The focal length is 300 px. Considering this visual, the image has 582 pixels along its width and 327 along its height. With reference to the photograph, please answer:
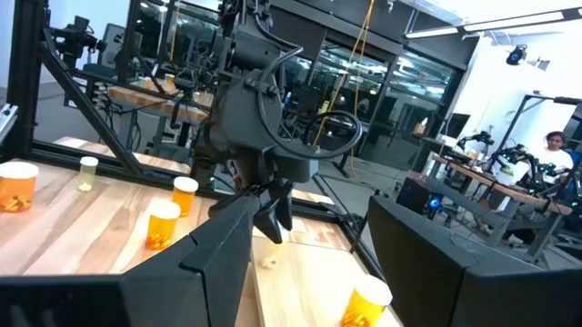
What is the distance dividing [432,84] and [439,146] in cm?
169.1

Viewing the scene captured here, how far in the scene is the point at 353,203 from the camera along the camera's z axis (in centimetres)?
377.4

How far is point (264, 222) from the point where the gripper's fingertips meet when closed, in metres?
0.291

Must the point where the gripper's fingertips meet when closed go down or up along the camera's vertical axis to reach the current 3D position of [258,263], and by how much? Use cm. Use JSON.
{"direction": "down", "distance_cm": 13.4}

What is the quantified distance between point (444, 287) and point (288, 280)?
1.269 feet

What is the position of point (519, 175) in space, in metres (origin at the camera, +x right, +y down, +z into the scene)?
(2.330, 0.149, 2.959)

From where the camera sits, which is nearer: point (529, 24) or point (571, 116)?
point (529, 24)

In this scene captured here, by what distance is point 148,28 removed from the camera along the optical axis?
3.335 m

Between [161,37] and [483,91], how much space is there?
15.317 feet

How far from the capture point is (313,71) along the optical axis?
472.0 centimetres

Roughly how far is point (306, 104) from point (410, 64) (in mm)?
1829

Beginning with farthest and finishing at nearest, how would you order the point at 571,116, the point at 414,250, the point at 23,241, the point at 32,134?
the point at 571,116
the point at 32,134
the point at 23,241
the point at 414,250

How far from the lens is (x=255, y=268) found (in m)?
0.424

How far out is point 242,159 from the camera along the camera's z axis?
368 millimetres

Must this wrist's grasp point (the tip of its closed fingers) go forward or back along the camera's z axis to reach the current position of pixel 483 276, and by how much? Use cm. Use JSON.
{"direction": "back", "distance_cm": 5.4}

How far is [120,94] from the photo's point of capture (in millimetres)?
1640

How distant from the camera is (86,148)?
2.346 feet

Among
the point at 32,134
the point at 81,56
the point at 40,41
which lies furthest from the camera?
the point at 81,56

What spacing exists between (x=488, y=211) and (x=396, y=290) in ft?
11.952

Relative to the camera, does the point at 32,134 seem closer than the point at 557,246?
Yes

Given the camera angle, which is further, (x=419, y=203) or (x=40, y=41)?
(x=419, y=203)

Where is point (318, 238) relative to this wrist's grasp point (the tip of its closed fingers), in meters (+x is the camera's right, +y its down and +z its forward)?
(0.055, 0.157, 0.561)

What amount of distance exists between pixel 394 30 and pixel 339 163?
90.89 inches

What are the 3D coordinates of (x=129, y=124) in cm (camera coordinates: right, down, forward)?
(-91.8, -20.8, 168.4)

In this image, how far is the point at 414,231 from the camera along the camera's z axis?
3.01 inches

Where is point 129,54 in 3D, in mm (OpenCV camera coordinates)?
(-1078, -722, 1973)

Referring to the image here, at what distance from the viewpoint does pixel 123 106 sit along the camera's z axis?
5.526 feet
